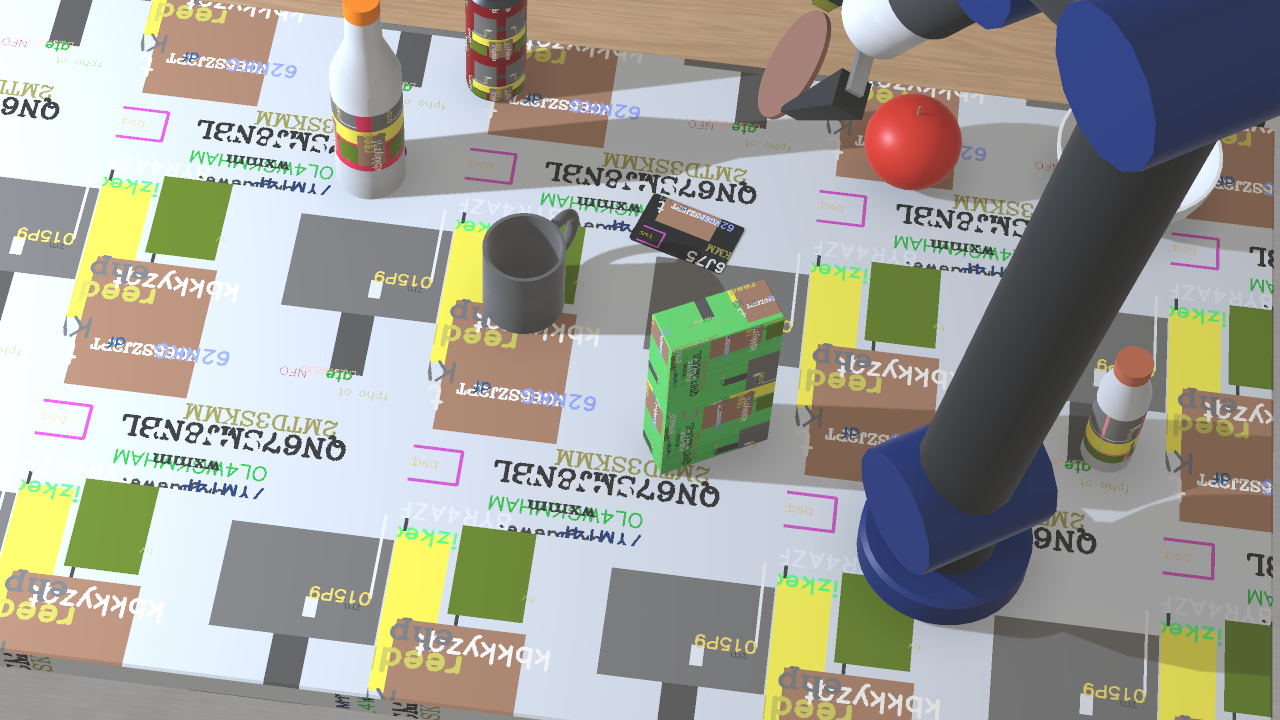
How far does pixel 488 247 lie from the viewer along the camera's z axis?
2464 mm

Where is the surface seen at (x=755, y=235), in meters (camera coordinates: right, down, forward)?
(0.099, -0.107, 2.556)

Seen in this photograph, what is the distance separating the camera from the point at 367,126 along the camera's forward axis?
247.5cm

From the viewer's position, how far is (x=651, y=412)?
2.387 meters

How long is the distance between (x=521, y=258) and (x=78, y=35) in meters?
0.466

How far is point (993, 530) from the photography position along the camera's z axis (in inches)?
89.52

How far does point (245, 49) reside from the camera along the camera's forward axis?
264.5 centimetres

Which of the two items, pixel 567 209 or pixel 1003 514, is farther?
pixel 567 209

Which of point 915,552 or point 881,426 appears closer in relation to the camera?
point 915,552

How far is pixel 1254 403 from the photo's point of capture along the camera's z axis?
2.483 meters

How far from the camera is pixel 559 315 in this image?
250.1 cm

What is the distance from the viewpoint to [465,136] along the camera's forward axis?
8.536ft

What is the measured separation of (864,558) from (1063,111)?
512 millimetres

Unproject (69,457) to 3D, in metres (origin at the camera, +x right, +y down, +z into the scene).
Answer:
(-0.461, 0.079, 2.408)

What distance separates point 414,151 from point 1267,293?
29.26 inches

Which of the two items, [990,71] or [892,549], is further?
[990,71]

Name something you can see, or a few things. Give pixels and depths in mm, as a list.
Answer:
- coaster (794, 63): 2282 mm
- bottle (367, 106): 2453 mm
